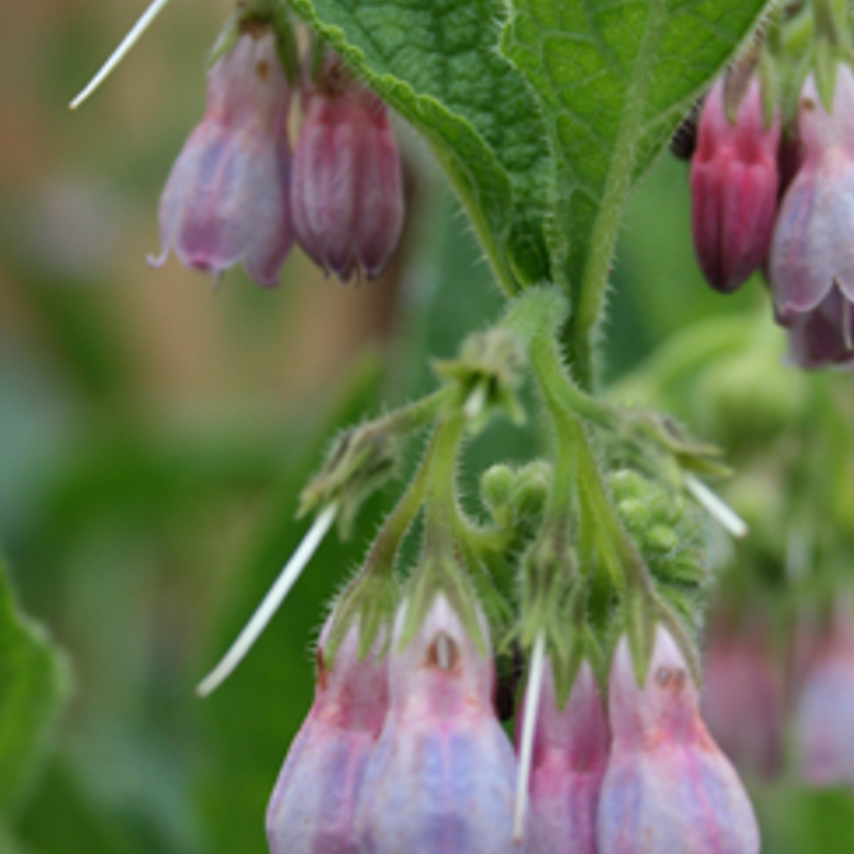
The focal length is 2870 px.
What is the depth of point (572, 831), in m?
0.15
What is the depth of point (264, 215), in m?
0.17
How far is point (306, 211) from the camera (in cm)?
16.6
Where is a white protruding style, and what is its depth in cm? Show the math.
Location: (530, 733)
Endpoints: (516, 838), (540, 635)
Span in the image = sqrt((540 - 516)^2 + (838 - 635)^2) = 204 px
True span: about 1.1 cm
Depth = focal length * true span / span in the image = 2870 * 1.1 / 204 = 15.5 cm
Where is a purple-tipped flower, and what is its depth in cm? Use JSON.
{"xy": [670, 796], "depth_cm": 15.2}
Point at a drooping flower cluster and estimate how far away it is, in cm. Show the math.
Location: (460, 785)
Endpoints: (288, 757), (754, 817)
Span in the image = sqrt((754 - 288)^2 + (817 - 757)^2) = 470 px
True span: about 2.5 cm
Depth = focal length * true span / span in the image = 2870 * 2.5 / 470 = 15.3 cm
